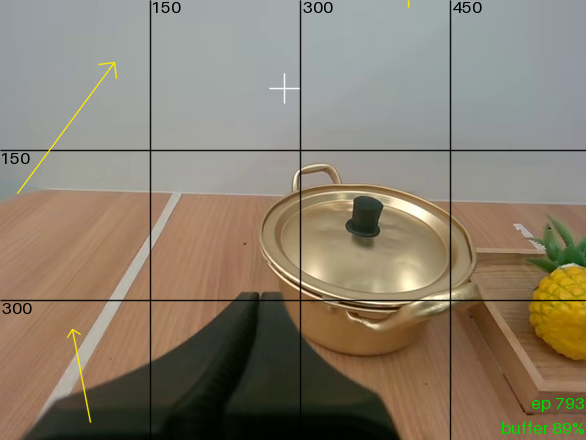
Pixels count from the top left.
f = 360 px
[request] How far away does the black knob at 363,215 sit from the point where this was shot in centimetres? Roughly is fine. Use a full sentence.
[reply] Along the camera's viewing axis, the black knob at 363,215 is 27 centimetres out.
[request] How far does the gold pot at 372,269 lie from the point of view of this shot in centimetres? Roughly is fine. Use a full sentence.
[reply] The range from the camera to the gold pot at 372,269 is 25 centimetres.
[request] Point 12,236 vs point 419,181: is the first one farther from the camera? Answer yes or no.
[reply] No.
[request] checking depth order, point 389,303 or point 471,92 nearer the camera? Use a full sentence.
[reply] Between point 471,92 and point 389,303, the nearer to the camera turns out to be point 389,303.
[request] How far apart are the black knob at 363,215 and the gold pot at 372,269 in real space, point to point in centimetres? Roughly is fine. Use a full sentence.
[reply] A string stretched from the black knob at 363,215 to the gold pot at 372,269 would measure 5 centimetres.
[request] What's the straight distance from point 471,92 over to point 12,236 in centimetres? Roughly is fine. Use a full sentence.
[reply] The segment joining point 471,92 and point 12,236 has a length of 56 centimetres.
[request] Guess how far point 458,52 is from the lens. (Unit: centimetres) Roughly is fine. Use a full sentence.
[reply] Along the camera's viewing axis, point 458,52 is 40 centimetres out.
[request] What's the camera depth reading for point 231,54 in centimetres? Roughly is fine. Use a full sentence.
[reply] Seen from the camera, point 231,54 lies at a depth of 40 centimetres.
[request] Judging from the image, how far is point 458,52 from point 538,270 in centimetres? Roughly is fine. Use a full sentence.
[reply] Going straight from point 458,52 to point 538,270 covers 26 centimetres.
